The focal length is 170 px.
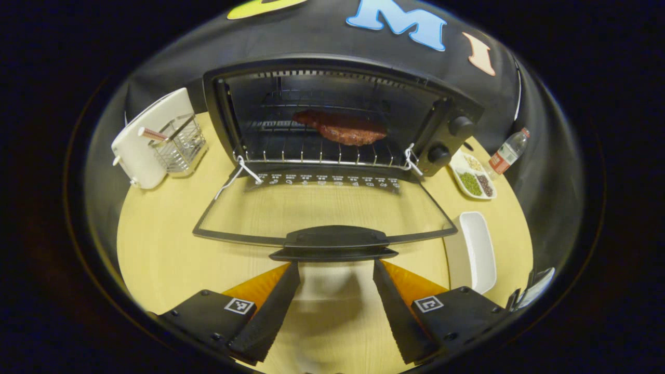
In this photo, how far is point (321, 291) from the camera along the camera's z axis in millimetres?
155

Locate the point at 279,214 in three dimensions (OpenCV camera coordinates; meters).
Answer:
(-0.069, 0.036, 0.207)

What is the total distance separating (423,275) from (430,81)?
26.9 centimetres

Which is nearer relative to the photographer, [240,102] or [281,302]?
[281,302]

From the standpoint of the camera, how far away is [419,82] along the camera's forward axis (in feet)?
0.38

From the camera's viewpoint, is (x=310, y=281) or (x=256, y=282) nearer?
(x=256, y=282)

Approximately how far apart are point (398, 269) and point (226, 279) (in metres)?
0.19

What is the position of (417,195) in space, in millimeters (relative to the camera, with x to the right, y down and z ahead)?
(141, 9, 252)

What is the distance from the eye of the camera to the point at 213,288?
0.13m

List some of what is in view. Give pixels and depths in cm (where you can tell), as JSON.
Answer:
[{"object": "bottle", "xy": [506, 153]}, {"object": "white toaster", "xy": [143, 140]}, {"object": "wire basket", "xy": [182, 140]}, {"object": "door handle", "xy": [335, 239]}, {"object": "black electric oven", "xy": [457, 111], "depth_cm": 14.0}, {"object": "brown steak", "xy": [343, 129]}]

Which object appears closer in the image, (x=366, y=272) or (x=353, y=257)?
(x=353, y=257)

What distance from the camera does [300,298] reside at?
0.15m

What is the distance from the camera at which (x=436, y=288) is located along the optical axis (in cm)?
7.7

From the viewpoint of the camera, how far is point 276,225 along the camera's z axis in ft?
0.65

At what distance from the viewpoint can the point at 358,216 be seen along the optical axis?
8.62 inches

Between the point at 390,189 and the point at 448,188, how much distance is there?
0.15 m

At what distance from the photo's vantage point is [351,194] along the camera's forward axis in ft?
0.79

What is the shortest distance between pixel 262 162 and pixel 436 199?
0.988ft
